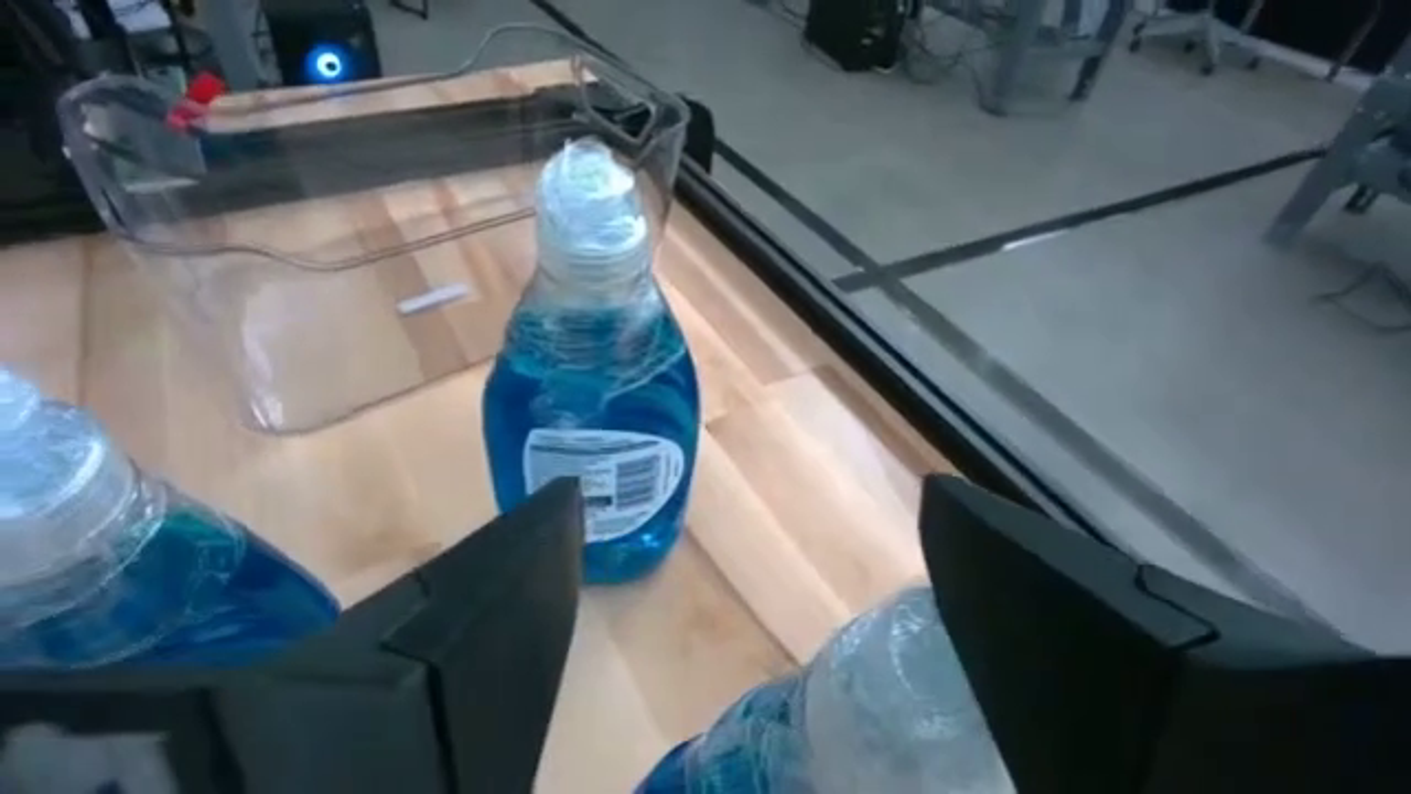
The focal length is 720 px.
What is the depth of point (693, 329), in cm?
40.3
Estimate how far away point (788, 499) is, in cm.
32.2
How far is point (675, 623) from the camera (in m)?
0.274
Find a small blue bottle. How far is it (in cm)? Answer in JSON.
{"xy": [589, 415], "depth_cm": 21.8}
